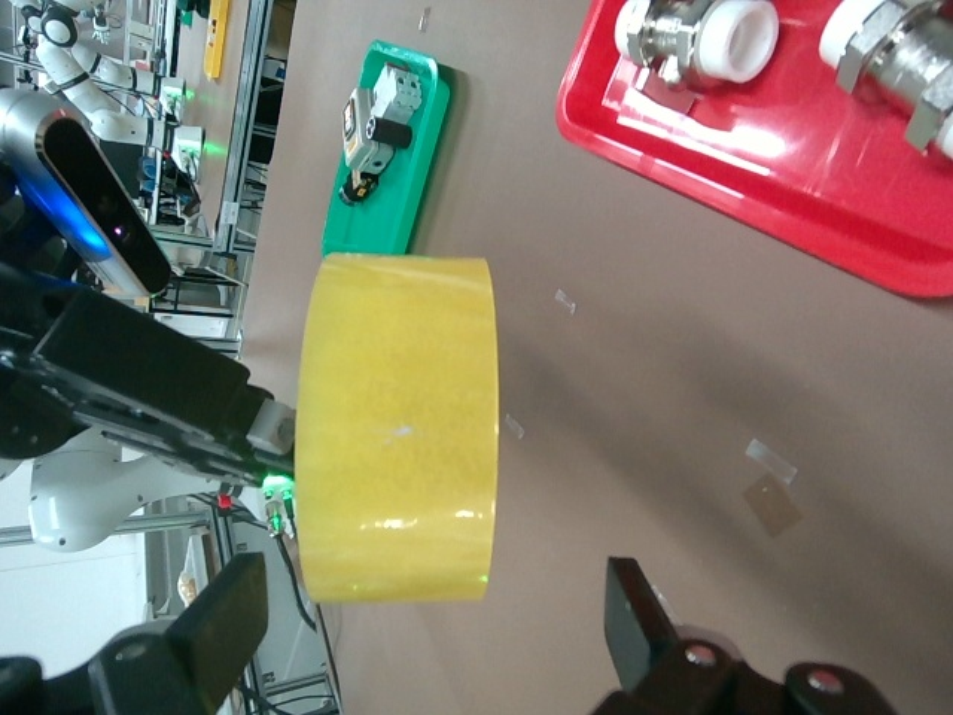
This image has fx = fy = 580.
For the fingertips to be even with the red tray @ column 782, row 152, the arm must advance 18.2 cm.
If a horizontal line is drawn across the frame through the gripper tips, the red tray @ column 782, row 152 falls above it.
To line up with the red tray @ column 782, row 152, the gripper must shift right.
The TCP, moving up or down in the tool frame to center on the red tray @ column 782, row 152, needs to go 15.9 cm up.
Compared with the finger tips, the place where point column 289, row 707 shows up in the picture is lower.
